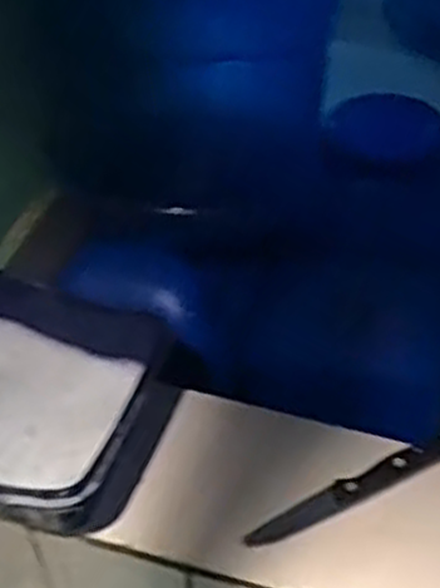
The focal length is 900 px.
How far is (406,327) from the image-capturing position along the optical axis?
803 mm

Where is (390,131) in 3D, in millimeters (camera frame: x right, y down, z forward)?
(171, -163, 885)

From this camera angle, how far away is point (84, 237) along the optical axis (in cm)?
80.0

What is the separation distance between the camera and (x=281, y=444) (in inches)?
26.45

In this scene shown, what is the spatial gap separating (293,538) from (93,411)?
0.17 meters

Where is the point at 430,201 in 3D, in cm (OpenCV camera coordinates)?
(19.5, -8.6, 82.4)

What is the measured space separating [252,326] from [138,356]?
0.500ft

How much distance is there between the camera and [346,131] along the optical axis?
880 mm

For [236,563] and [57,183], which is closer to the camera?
[236,563]

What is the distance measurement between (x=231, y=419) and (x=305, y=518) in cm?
9.3

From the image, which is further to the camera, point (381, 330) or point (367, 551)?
point (381, 330)

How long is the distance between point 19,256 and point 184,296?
15.4 centimetres

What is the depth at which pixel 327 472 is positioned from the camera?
0.65 m

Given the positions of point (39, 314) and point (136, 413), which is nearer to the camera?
point (136, 413)

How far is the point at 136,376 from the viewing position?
26.76 inches

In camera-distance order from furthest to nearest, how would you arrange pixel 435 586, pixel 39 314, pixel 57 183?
pixel 57 183
pixel 39 314
pixel 435 586

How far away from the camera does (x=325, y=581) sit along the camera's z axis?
60.4cm

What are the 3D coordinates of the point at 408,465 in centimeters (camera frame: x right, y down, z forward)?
(13.5, 12.3, 65.7)

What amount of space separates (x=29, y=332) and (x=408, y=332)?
1.082 ft

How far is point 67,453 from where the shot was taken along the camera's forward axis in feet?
2.10

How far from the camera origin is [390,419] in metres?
0.82

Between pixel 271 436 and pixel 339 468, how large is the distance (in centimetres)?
5.6

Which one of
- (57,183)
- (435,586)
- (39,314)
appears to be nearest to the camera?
(435,586)
